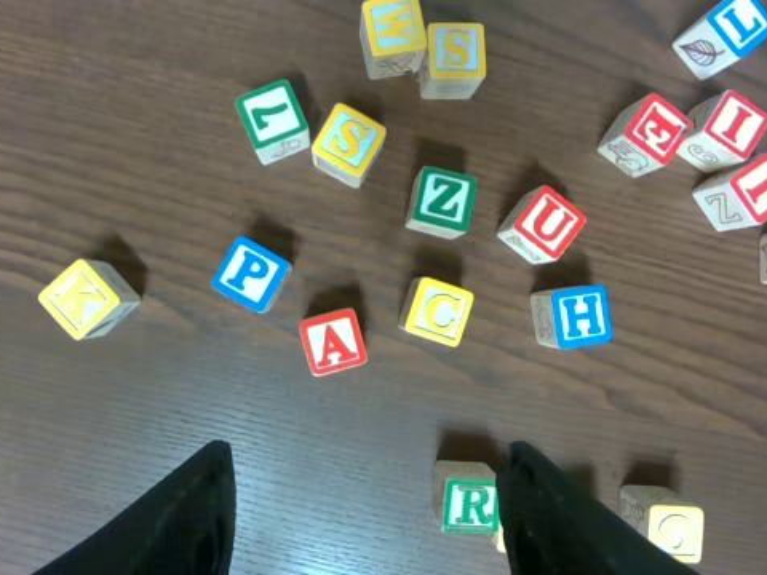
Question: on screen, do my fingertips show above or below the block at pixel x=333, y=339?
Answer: below

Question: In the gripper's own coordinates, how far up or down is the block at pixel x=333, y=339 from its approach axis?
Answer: 6.8 cm down

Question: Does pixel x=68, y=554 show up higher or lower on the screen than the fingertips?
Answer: lower

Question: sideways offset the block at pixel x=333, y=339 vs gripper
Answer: 1.5 cm left

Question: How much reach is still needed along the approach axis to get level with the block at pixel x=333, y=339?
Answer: ~15.6 cm

